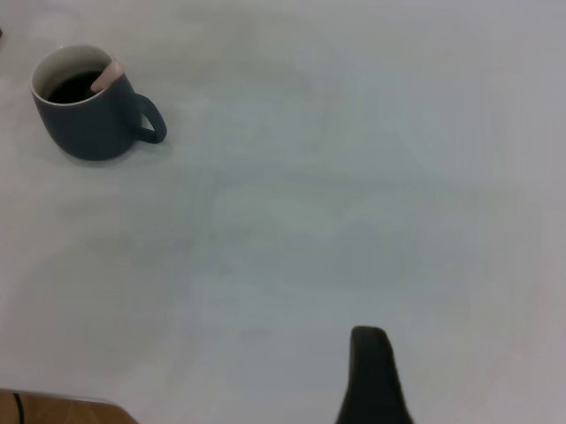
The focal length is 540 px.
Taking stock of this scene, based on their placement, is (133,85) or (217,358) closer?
(217,358)

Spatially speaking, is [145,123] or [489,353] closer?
[489,353]

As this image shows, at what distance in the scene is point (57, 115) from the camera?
0.516 metres

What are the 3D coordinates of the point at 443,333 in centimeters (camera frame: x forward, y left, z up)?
(48.2, -14.7, -10.4)

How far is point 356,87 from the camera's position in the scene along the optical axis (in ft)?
2.054

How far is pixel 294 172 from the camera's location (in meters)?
0.566

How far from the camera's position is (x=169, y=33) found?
667mm

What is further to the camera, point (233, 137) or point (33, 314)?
point (233, 137)

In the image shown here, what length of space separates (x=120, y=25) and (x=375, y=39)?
0.315m

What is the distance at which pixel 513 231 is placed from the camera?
1.753 feet

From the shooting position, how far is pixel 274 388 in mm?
456

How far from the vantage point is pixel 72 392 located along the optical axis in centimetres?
45.3

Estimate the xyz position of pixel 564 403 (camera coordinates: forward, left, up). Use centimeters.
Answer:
(45.3, -24.0, -15.7)

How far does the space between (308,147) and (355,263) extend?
0.145 m

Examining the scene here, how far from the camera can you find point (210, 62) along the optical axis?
0.644 m

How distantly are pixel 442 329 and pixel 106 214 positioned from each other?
0.339 m

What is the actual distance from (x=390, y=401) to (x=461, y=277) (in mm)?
443

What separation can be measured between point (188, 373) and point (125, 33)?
429 millimetres

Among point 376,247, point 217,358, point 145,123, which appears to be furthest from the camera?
point 145,123

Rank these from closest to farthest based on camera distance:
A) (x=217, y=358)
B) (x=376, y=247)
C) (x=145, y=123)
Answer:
1. (x=217, y=358)
2. (x=376, y=247)
3. (x=145, y=123)

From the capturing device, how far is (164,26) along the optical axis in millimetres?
673

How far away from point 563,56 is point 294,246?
1.376 feet

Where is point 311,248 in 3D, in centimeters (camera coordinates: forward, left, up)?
(52.2, -3.3, -3.1)
